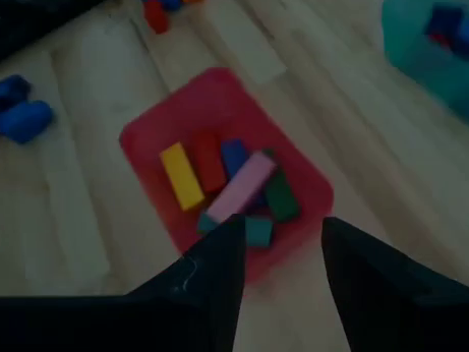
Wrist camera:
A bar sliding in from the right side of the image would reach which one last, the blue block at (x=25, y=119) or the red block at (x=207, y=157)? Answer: the blue block
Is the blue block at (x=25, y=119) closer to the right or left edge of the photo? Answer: left
